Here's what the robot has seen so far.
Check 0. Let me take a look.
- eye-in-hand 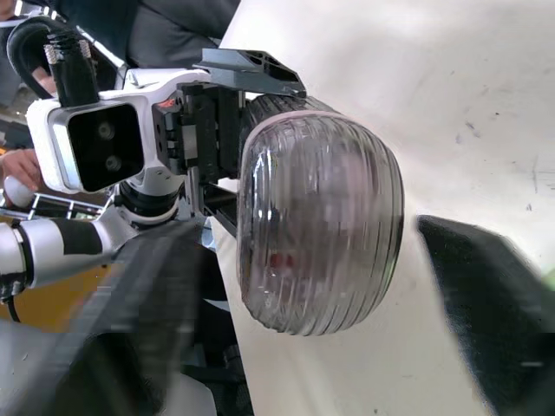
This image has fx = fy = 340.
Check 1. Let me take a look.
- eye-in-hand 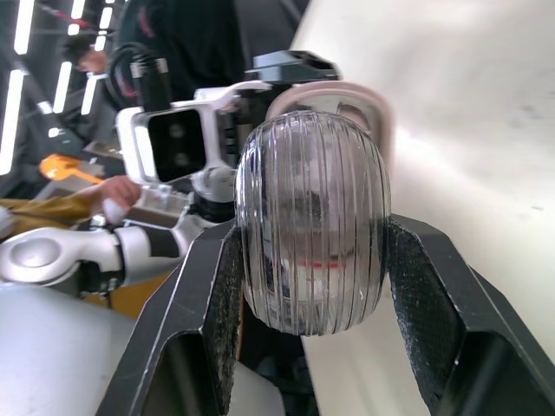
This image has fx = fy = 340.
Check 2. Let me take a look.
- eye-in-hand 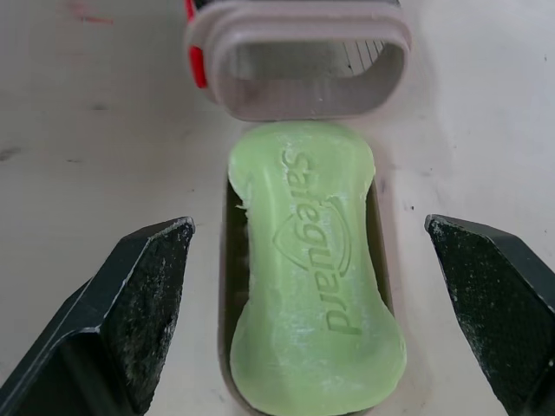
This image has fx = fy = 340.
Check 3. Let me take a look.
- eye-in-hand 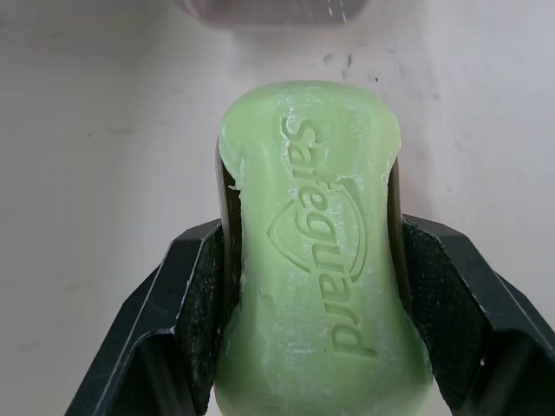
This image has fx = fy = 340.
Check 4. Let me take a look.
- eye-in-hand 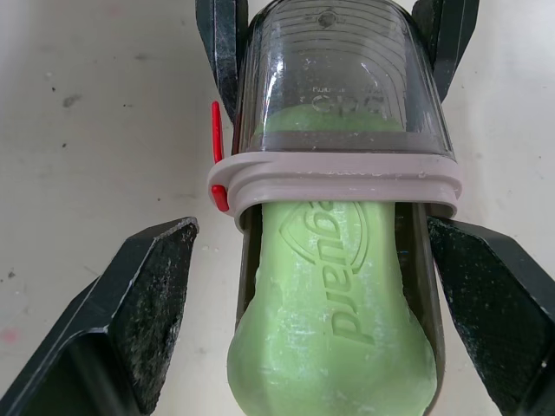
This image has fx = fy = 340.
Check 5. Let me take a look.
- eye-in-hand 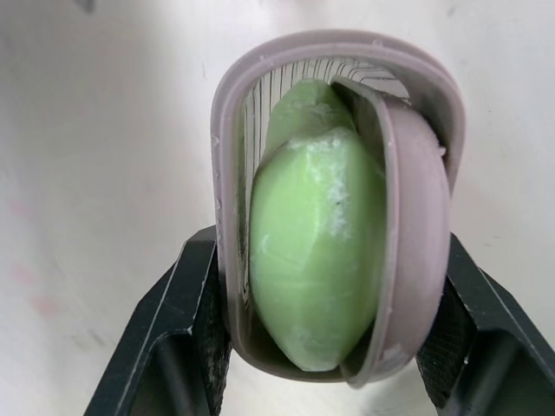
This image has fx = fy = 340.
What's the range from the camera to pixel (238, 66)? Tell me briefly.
Somewhere near 6.3 cm.
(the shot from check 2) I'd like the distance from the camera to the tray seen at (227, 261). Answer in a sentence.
The camera is 12.5 cm from the tray seen at (227, 261).
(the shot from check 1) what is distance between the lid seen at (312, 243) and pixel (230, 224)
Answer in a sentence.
That's roughly 2.3 cm.
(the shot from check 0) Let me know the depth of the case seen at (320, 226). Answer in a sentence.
It's 9.3 cm away.
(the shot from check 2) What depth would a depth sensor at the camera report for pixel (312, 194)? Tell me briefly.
10.9 cm, roughly.
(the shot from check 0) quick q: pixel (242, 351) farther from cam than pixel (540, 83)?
Yes
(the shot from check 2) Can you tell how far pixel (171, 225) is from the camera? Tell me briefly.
Somewhere near 8.7 cm.
